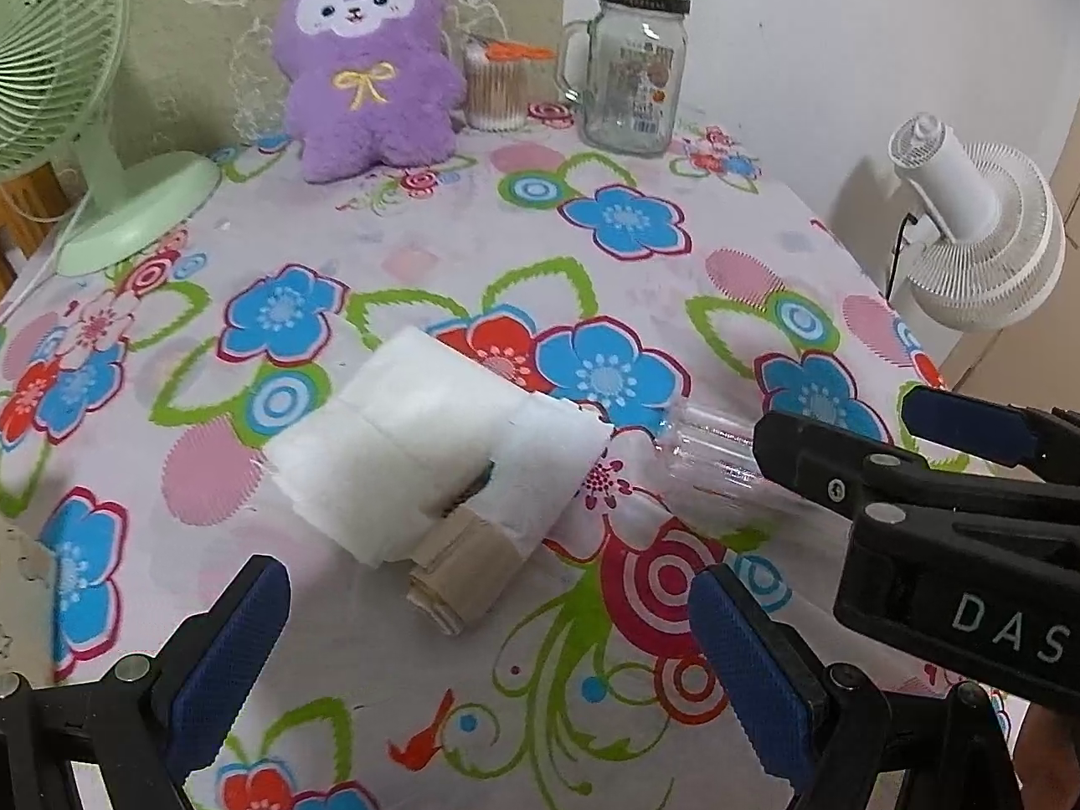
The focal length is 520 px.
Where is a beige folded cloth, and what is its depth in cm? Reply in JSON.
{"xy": [468, 573], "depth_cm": 15.4}
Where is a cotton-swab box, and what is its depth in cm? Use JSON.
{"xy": [497, 84], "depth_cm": 35.9}
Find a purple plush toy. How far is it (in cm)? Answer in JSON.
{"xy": [366, 58], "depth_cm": 29.0}
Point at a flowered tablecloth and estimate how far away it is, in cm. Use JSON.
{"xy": [464, 235], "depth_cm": 29.5}
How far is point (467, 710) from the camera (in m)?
0.147
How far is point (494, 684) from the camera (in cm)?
15.2
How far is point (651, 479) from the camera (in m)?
0.195
